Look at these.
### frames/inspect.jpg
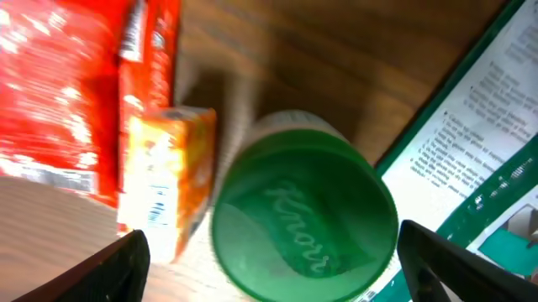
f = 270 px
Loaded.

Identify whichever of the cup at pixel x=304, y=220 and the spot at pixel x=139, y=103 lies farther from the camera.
The spot at pixel x=139, y=103
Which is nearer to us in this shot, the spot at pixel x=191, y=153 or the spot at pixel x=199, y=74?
The spot at pixel x=191, y=153
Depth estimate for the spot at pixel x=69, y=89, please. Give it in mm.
136 millimetres
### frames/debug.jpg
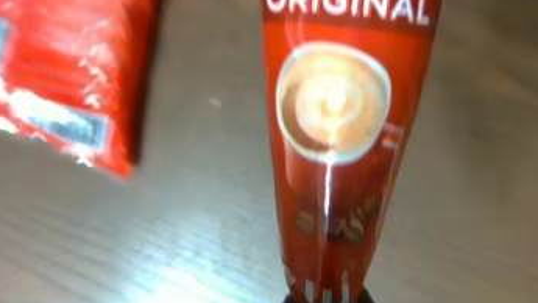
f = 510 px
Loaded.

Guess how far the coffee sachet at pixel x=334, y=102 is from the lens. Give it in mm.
68 millimetres
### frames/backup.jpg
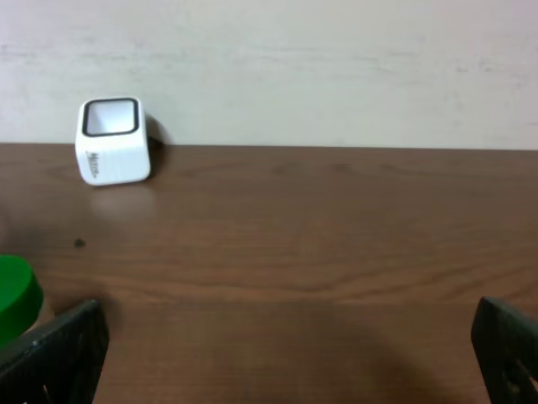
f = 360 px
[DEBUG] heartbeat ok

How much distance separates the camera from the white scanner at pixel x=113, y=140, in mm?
476 millimetres
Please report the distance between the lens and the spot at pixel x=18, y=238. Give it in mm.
399 millimetres
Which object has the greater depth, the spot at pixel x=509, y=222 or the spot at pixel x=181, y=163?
The spot at pixel x=181, y=163
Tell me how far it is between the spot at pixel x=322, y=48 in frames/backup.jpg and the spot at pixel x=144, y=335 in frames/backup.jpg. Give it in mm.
449 millimetres
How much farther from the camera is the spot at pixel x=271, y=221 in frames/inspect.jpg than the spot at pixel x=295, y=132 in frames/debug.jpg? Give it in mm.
22 millimetres
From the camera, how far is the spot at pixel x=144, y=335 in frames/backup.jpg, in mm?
289 millimetres
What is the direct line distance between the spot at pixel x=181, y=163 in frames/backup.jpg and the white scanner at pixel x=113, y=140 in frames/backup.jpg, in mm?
108 millimetres
